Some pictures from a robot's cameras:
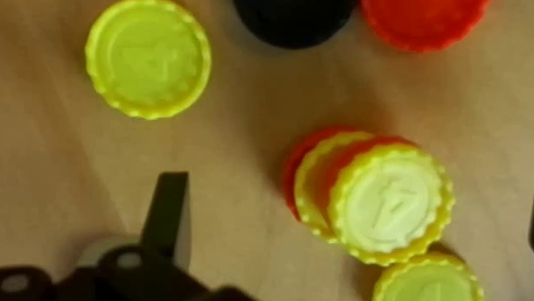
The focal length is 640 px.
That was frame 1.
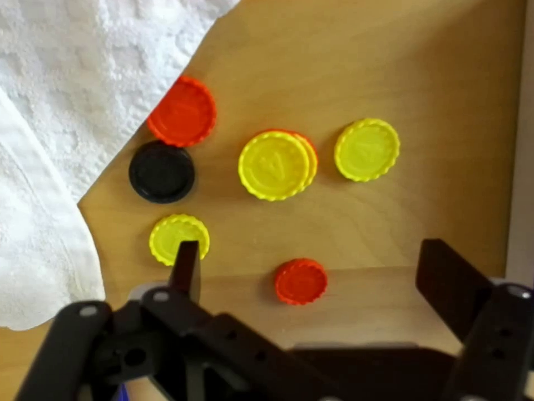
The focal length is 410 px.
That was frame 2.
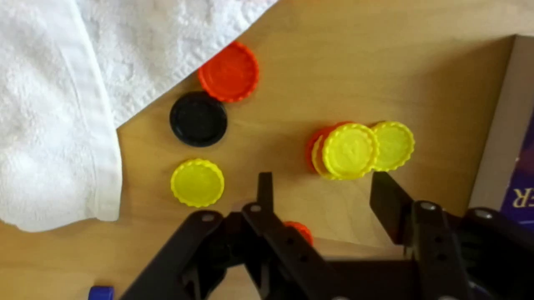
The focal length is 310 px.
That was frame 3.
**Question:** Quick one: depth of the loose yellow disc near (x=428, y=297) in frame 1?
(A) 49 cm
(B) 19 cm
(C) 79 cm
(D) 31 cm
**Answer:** B

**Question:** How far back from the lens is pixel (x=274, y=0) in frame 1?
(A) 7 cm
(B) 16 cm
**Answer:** B

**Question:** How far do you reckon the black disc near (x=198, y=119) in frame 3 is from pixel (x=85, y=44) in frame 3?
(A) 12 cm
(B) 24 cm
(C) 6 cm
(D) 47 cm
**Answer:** C

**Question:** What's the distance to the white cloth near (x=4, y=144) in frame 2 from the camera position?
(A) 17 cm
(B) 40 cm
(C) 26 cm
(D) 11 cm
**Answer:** A

